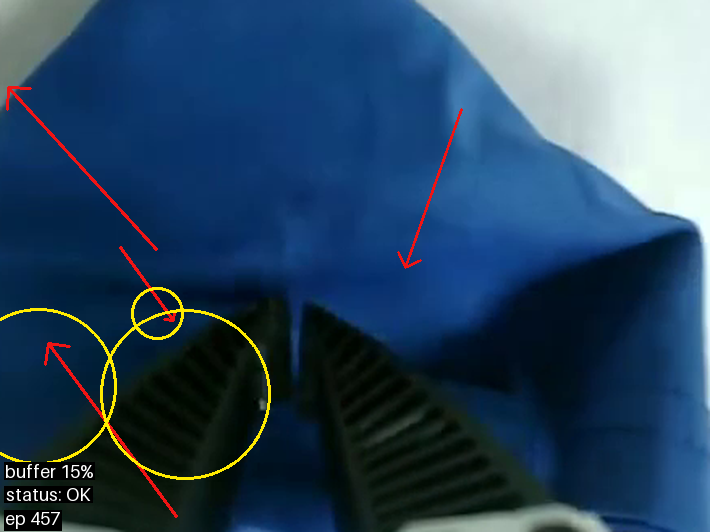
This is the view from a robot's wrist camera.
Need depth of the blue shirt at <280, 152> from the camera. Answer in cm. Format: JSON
{"result_cm": 13.6}

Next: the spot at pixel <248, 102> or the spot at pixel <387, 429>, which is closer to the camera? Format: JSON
{"result": "spot at pixel <387, 429>"}

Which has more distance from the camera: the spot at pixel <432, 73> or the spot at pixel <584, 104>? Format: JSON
{"result": "spot at pixel <584, 104>"}

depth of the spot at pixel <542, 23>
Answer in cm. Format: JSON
{"result_cm": 15.0}

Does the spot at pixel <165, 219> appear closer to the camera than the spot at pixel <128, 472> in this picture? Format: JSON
{"result": false}

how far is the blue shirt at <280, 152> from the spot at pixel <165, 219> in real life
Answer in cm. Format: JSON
{"result_cm": 2.5}

